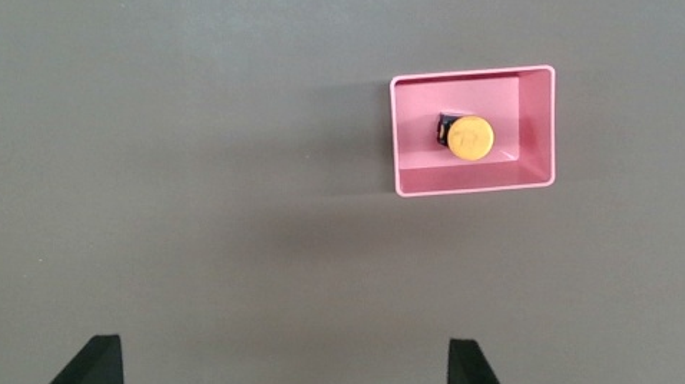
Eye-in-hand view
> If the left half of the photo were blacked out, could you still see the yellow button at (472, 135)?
Yes.
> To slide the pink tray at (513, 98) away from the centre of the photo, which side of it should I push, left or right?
Left.
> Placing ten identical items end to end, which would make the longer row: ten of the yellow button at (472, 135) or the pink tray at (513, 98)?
The pink tray.
